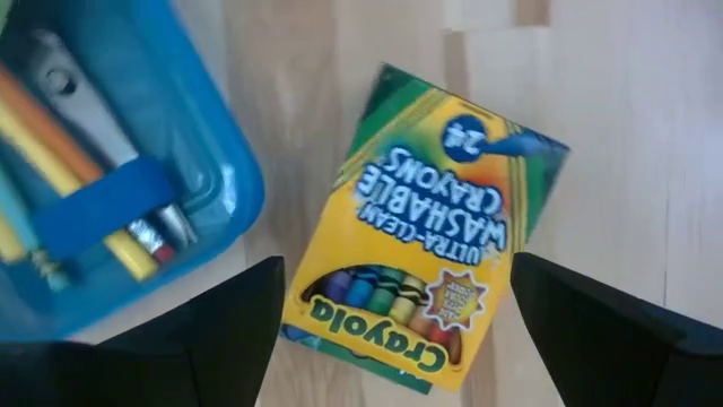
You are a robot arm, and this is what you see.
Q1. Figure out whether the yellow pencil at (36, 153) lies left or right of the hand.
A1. left

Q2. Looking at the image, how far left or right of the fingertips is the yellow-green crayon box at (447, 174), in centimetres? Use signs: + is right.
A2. 2

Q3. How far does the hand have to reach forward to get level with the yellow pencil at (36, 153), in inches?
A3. 2

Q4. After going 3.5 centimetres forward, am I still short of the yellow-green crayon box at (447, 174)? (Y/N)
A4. N.

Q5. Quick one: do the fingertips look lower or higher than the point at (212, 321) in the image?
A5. Higher.

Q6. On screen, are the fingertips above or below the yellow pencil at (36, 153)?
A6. Below.

